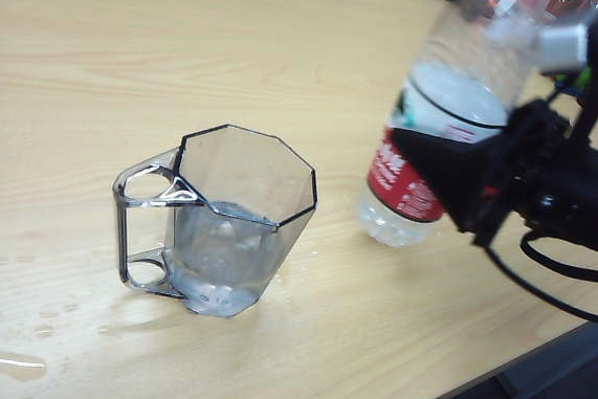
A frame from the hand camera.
To head to the bottle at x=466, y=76, should the mug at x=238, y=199 move down or up in the image?
a. up b. down
=> a. up
With the mug as the goal, is the required motion of the bottle to the left or to the right in the image?
a. left b. right
=> a. left
If the fingers spread to 80 millimeters, is the mug narrow enough for them?
a. Yes b. No
=> b. No
